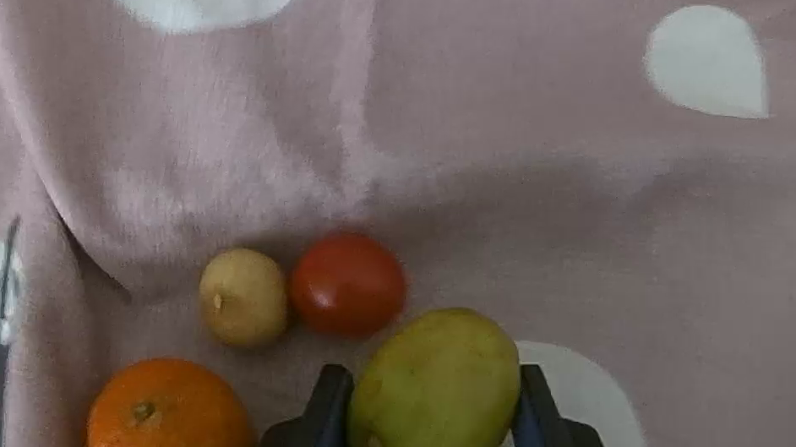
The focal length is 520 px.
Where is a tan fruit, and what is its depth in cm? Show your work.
Pixel: (241, 291)
Edge pixels: (237, 248), (249, 347)
Size in pixels = sqrt((249 - 237)^2 + (347 - 248)^2) = 100 px
True size: about 2.5 cm
Depth = focal length * true size / size in pixels = 520 * 2.5 / 100 = 13.0 cm
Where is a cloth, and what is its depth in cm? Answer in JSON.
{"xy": [691, 31], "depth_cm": 17.9}
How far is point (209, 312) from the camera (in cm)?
11.9
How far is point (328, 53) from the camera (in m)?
0.133
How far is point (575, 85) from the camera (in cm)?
15.9
